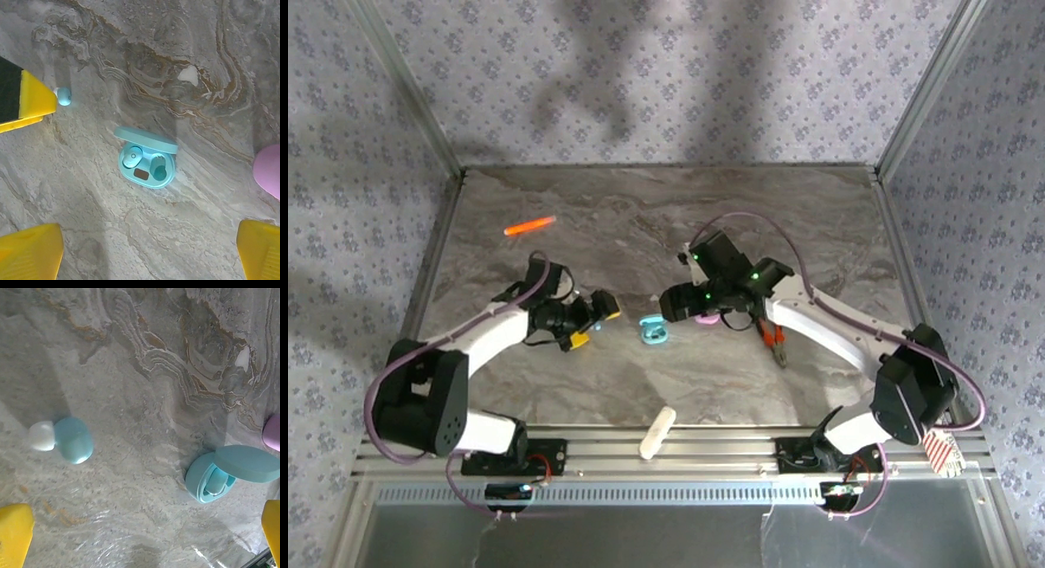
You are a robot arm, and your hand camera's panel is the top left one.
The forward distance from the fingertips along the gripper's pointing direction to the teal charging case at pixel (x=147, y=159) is 12.9cm.
